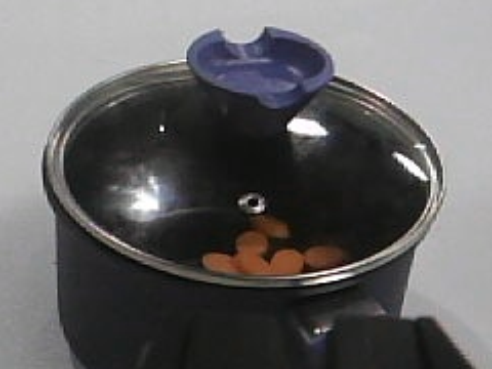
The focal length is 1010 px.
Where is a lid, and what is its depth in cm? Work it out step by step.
Pixel: (212, 189)
Opposite edges: (44, 168), (435, 152)
Apparent span = sqrt((435 - 44)**2 + (168 - 152)**2) = 391 px
Physical span ~ 17.0 cm
Depth = focal length * physical span / apparent span = 1010 * 17.0 / 391 = 43.9 cm
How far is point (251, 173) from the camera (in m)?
0.424
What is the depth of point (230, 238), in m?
0.408
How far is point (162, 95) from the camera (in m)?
0.470
